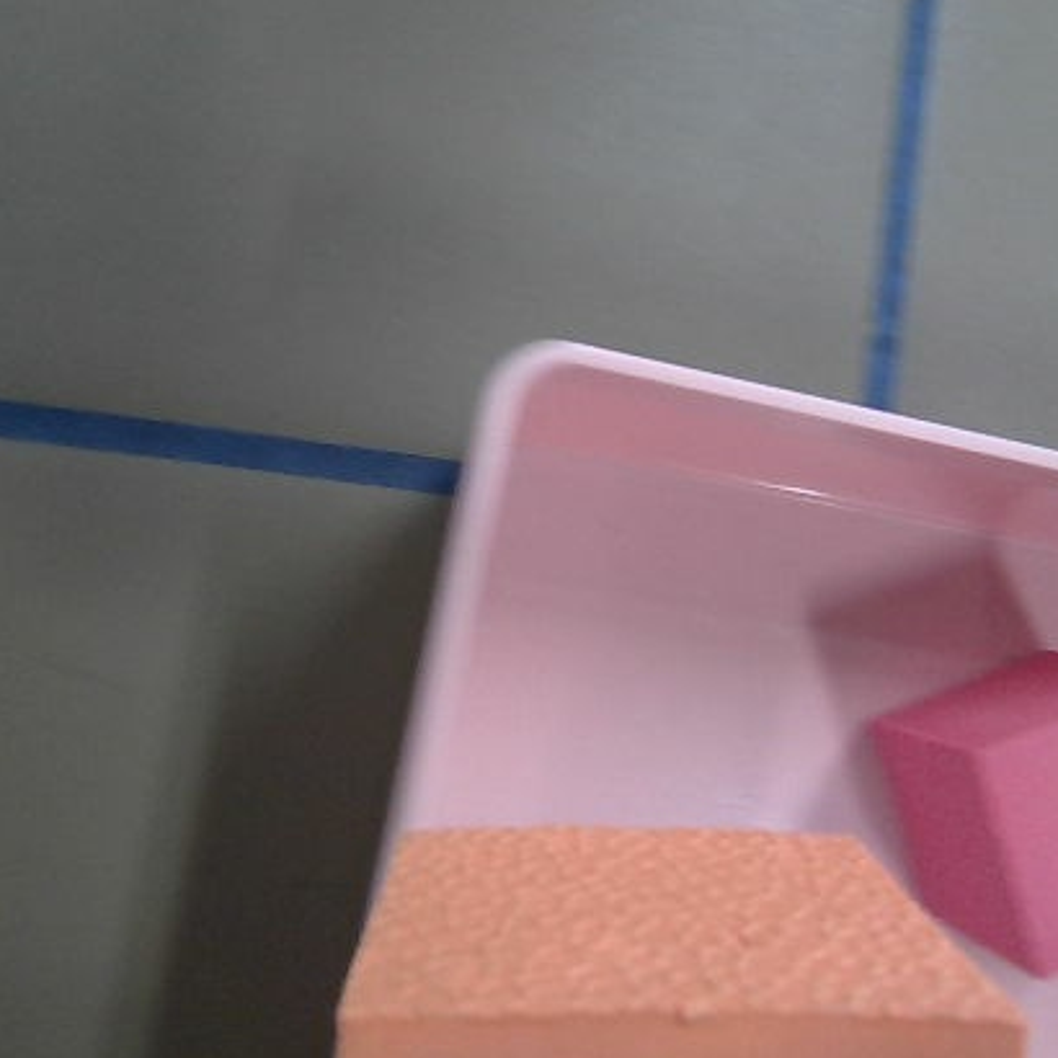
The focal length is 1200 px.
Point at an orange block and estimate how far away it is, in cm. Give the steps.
Position in the image: (685, 987)
Opposite edges: (349, 976), (984, 976)
Size in the image = 984 - 349 = 635 px
Actual size ~ 5.8 cm
Distance = focal length * actual size / size in the image = 1200 * 5.8 / 635 = 11.0 cm
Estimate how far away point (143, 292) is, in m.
0.318
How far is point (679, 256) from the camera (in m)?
0.347
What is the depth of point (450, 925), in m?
0.118
